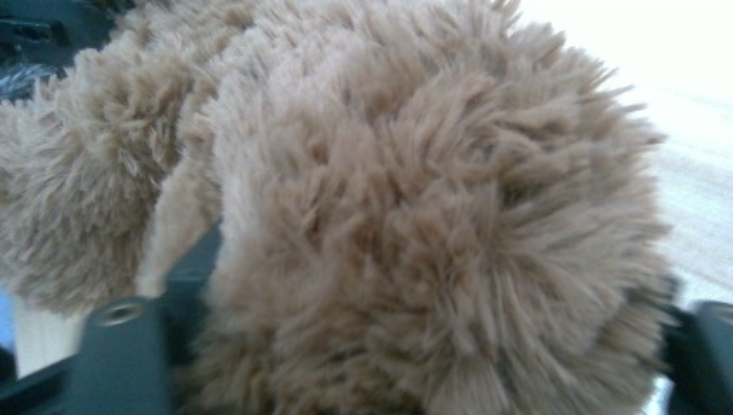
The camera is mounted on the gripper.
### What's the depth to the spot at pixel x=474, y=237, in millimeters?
71

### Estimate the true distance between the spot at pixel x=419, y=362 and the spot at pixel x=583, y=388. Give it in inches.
1.1

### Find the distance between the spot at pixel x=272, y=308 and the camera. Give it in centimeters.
7.0

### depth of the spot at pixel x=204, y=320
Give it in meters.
0.070

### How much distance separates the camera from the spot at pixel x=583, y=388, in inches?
2.5

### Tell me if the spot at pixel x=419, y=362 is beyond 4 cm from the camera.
yes

